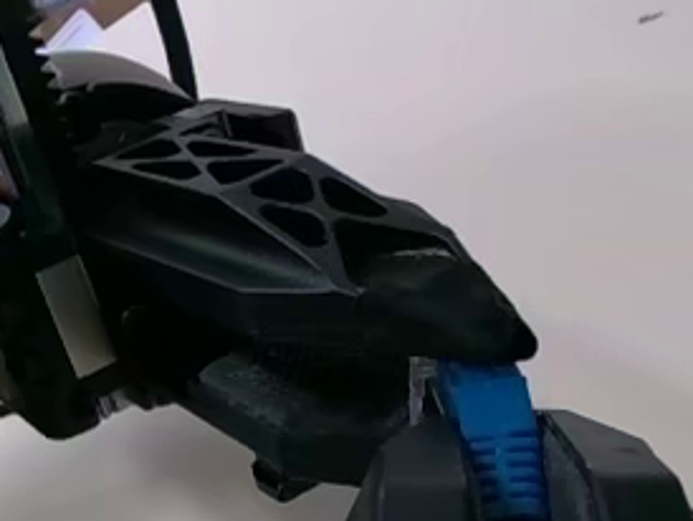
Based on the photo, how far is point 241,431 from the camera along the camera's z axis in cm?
14.3

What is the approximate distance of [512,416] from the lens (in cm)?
9.3

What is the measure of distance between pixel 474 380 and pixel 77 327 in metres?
0.08

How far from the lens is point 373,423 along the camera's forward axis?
120 millimetres

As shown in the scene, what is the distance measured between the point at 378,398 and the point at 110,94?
83mm

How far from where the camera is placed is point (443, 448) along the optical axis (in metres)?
0.08

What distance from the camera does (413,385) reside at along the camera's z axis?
109 millimetres

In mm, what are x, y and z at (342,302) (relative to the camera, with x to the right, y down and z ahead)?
(0, 5, 109)

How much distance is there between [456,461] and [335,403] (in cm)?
4.9

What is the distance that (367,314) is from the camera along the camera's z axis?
107 mm

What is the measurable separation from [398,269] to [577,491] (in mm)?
40

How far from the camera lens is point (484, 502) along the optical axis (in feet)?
0.28

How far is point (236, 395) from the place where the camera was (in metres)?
0.14

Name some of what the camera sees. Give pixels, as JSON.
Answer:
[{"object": "blue cable", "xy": [491, 436]}]

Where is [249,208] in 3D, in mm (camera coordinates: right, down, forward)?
(-12, -6, 127)
